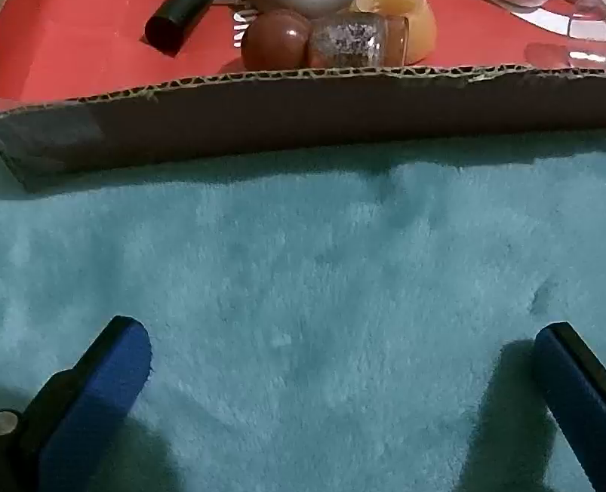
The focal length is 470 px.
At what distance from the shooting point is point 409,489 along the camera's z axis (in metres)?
0.094

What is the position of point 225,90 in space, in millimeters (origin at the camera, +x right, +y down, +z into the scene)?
(-19, -36, 105)

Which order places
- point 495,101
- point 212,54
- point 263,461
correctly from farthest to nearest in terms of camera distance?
point 212,54, point 495,101, point 263,461

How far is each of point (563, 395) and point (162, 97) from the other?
11.6 centimetres

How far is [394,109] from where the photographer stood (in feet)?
0.396

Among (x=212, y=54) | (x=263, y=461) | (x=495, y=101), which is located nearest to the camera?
(x=263, y=461)

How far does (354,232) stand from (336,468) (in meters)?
0.063

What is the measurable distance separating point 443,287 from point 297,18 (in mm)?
96

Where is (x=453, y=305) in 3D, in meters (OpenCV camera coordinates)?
(0.039, 0.016, 0.117)

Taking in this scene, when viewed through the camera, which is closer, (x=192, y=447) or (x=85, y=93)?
(x=192, y=447)

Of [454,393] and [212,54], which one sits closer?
[454,393]

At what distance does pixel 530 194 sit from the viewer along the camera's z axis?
0.135 metres

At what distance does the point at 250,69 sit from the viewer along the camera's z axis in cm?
14.4

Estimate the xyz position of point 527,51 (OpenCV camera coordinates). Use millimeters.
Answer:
(96, -82, 170)

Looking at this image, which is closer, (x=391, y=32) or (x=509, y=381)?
(x=509, y=381)

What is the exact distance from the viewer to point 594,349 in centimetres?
10.8

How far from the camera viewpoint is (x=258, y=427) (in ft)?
0.336

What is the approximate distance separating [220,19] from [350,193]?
0.340 ft

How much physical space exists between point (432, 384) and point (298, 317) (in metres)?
0.037

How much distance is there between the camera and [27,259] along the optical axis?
0.407 feet

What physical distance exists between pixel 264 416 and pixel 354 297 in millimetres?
38

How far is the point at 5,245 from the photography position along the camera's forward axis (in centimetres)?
12.6

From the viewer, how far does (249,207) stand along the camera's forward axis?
133 mm
